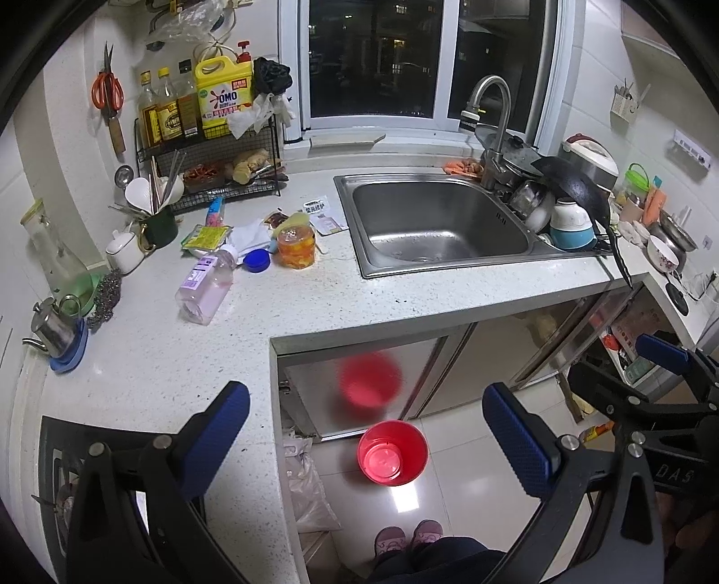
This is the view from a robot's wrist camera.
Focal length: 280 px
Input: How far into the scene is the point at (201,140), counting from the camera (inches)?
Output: 19.3
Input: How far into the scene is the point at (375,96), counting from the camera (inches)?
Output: 26.0
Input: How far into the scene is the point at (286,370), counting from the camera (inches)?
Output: 17.5
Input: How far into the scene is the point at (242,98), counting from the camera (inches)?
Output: 17.6
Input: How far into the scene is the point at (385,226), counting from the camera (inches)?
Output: 30.6
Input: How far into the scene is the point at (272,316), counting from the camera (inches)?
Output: 14.7
